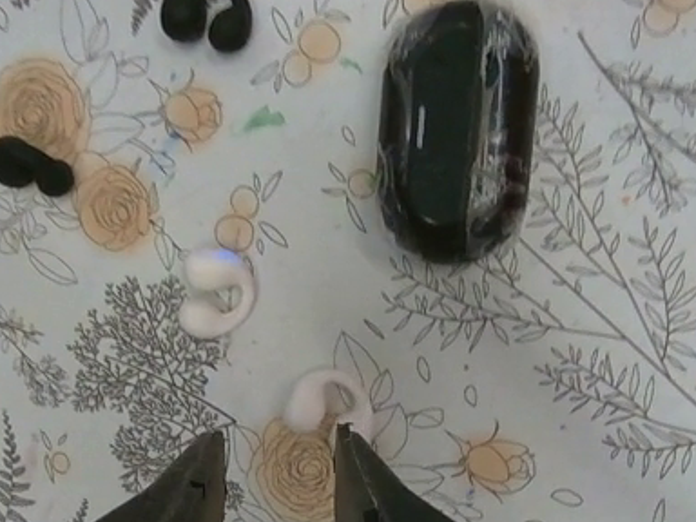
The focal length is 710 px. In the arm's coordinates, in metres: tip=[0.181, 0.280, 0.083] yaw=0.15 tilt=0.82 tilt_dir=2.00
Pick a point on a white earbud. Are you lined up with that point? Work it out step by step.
White earbud: pixel (214, 269)
Going straight down, the gripper lands at: (347, 400)
Gap right in the picture ≈ -0.039 m
Gap up in the picture ≈ 0.039 m
Picture right, in the arm's axes = (cos(yaw), sin(yaw)) = (cos(0.15), sin(0.15)) = (0.989, 0.149)
Picture up, in the arm's axes = (-sin(yaw), cos(yaw)) = (-0.149, 0.989)
Move = gap right · picture right + gap up · picture up = -0.039 · (0.989, 0.149) + 0.039 · (-0.149, 0.989) = (-0.044, 0.033) m
Goal = tip + move = (0.181, 0.280) + (-0.044, 0.033) = (0.137, 0.313) m
Distance to move = √((-0.044)² + 0.033²) = 0.055 m
Lined up (within 0.02 m)? 0.055 ≥ 0.02, so no
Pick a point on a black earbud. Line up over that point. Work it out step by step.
Black earbud: pixel (185, 0)
Going straight down, the gripper lands at: (347, 400)
Gap right in the picture ≈ -0.046 m
Gap up in the picture ≈ 0.117 m
Picture right, in the arm's axes = (cos(yaw), sin(yaw)) = (cos(0.15), sin(0.15)) = (0.989, 0.149)
Picture up, in the arm's axes = (-sin(yaw), cos(yaw)) = (-0.149, 0.989)
Move = gap right · picture right + gap up · picture up = -0.046 · (0.989, 0.149) + 0.117 · (-0.149, 0.989) = (-0.063, 0.109) m
Goal = tip + move = (0.181, 0.280) + (-0.063, 0.109) = (0.118, 0.389) m
Distance to move = √((-0.063)² + 0.109²) = 0.126 m
Already lined up (within 0.02 m)? 0.126 ≥ 0.02, so no
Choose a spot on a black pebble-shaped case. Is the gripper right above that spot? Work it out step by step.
Black pebble-shaped case: pixel (459, 91)
Going straight down, the gripper lands at: (347, 400)
Gap right in the picture ≈ 0.033 m
Gap up in the picture ≈ 0.082 m
Picture right, in the arm's axes = (cos(yaw), sin(yaw)) = (cos(0.15), sin(0.15)) = (0.989, 0.149)
Picture up, in the arm's axes = (-sin(yaw), cos(yaw)) = (-0.149, 0.989)
Move = gap right · picture right + gap up · picture up = 0.033 · (0.989, 0.149) + 0.082 · (-0.149, 0.989) = (0.020, 0.086) m
Goal = tip + move = (0.181, 0.280) + (0.020, 0.086) = (0.201, 0.366) m
Distance to move = √(0.020² + 0.086²) = 0.088 m
Lined up (within 0.02 m)? 0.088 ≥ 0.02, so no
